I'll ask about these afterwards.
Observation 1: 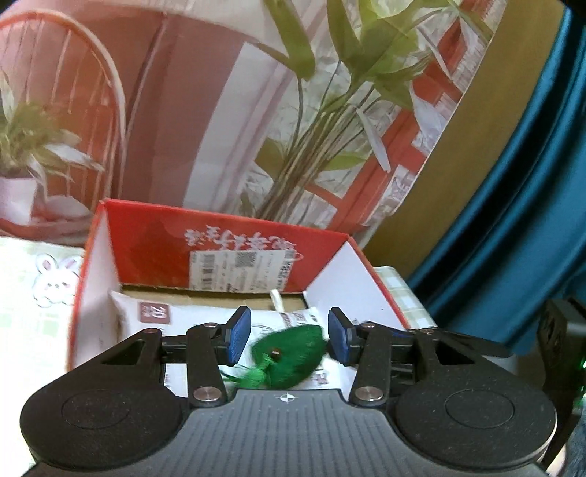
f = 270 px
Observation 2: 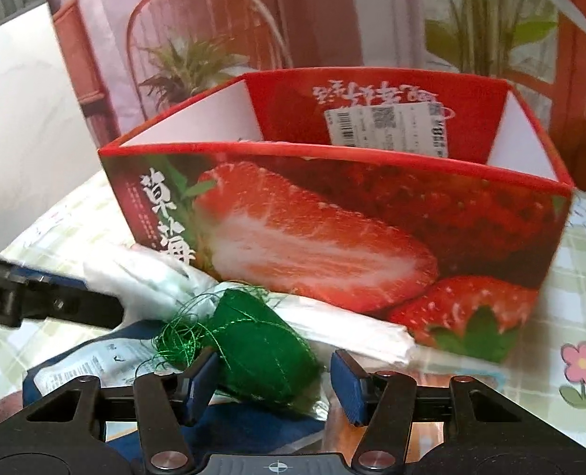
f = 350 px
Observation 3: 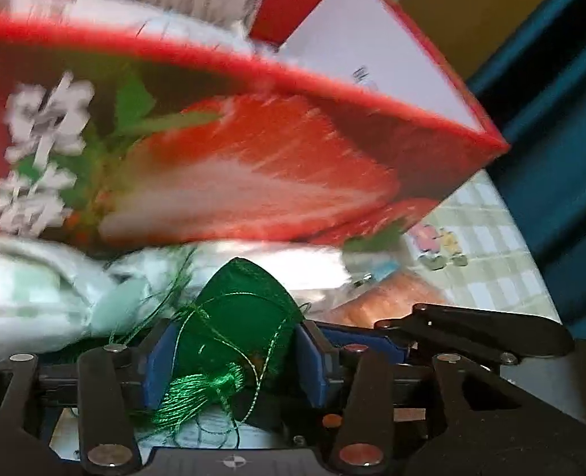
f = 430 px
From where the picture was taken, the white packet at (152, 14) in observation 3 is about 22.6 centimeters away.
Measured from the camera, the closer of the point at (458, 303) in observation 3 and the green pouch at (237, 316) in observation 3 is the green pouch at (237, 316) in observation 3.
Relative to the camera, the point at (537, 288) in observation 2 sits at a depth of 14.8 centimeters.
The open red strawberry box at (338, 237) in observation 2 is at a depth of 19.0 centimeters.
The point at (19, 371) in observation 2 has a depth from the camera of 24.0 centimeters.
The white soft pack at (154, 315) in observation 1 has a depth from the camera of 21.4 centimeters.
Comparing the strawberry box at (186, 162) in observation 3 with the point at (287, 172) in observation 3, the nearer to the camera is the strawberry box at (186, 162) in observation 3.
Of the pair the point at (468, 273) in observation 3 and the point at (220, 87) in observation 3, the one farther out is the point at (468, 273) in observation 3.
